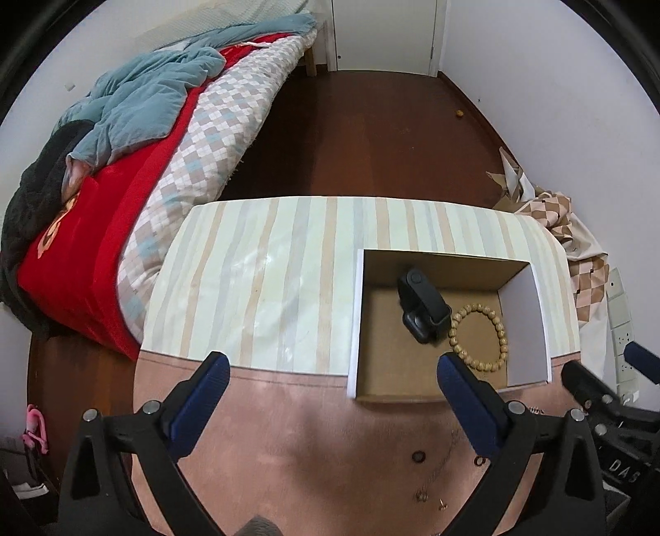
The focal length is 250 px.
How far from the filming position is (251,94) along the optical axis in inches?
19.95

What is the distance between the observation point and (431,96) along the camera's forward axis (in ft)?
4.299

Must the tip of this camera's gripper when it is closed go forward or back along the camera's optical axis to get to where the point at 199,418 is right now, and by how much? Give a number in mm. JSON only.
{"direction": "back", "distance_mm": 57}

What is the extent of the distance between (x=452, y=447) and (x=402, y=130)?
132.1 cm

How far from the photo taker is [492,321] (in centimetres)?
23.7

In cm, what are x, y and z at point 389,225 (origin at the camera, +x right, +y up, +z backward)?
(6.9, 6.6, -29.7)

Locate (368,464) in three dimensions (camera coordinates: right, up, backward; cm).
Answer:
(3.4, -17.2, -18.9)

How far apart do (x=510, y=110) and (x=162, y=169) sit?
56.48 inches

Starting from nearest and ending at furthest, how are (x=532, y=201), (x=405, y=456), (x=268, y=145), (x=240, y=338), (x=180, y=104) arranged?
(x=405, y=456), (x=240, y=338), (x=180, y=104), (x=532, y=201), (x=268, y=145)

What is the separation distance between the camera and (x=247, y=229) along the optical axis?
0.308 m

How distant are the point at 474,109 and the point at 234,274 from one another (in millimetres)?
1719

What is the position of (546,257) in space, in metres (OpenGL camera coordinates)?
(0.302, 0.031, -0.260)

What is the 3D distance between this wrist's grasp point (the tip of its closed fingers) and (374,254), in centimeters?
10.3

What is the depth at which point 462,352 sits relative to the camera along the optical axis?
223 millimetres

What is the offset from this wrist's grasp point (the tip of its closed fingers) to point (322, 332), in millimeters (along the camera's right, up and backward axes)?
(-9, -18, -117)

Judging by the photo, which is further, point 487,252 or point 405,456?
point 487,252

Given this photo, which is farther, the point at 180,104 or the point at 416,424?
the point at 180,104

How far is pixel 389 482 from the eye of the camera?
17.8cm

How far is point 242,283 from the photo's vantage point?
0.275 meters

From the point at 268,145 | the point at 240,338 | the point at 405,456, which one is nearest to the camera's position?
the point at 405,456

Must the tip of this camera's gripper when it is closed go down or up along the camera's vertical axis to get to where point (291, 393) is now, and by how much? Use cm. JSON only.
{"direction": "down", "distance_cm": 7.4}

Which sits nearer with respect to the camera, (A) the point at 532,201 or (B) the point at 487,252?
(B) the point at 487,252

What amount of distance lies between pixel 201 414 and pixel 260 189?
994 millimetres

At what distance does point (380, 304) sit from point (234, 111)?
0.538 m

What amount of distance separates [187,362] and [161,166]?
34.4 cm

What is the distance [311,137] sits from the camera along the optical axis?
3.578 feet

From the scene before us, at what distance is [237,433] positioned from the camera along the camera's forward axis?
0.206 m
